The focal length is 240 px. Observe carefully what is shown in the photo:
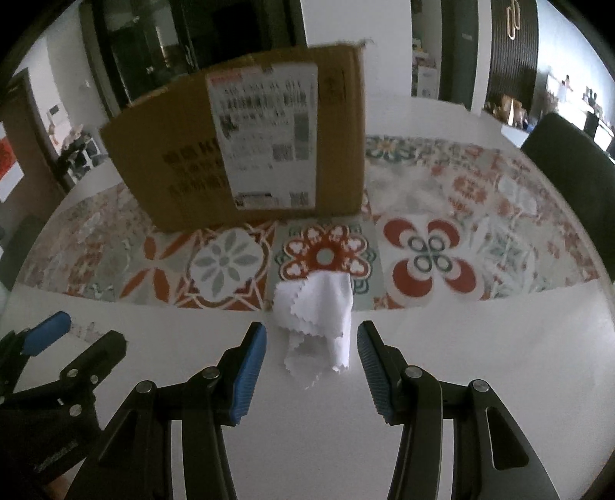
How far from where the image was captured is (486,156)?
0.930ft

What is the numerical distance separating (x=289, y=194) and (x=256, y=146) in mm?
53

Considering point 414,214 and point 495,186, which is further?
point 495,186

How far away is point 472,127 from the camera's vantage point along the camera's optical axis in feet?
1.186

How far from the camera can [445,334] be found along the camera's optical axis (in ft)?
0.476

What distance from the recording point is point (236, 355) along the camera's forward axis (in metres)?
0.089

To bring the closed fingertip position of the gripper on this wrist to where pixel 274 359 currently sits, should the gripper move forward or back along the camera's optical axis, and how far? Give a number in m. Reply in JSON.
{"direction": "forward", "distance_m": 0.022}

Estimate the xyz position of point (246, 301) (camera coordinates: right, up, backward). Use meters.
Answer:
(-0.050, -0.029, -0.180)

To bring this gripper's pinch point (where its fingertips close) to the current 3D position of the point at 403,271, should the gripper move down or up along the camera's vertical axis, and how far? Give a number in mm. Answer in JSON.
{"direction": "up", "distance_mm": 31}

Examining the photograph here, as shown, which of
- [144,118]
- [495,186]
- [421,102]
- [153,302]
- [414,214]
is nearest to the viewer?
[144,118]

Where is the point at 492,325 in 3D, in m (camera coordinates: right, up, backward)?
(0.141, -0.047, -0.141)

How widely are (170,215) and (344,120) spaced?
19.7 cm

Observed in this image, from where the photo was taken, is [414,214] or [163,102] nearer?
[163,102]

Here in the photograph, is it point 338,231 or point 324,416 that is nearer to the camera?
point 324,416

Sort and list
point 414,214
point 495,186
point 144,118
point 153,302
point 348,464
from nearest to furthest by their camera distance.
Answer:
point 348,464 < point 144,118 < point 153,302 < point 414,214 < point 495,186

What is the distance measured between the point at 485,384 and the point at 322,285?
0.369 feet

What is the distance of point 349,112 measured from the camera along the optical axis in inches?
5.36

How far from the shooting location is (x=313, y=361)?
0.485 ft

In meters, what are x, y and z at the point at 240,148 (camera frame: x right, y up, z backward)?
(-0.054, 0.089, -0.160)

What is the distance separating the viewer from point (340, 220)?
221 mm

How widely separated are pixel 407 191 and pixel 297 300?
17.8 centimetres

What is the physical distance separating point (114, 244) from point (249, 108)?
0.281m

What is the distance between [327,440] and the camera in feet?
0.380

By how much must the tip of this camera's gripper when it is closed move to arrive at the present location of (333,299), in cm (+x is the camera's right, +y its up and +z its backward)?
(1.3, 1.5, -1.8)

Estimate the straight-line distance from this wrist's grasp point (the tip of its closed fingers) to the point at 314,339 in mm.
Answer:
31

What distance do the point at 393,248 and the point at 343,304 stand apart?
7.9 centimetres

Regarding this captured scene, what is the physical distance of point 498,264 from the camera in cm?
17.1
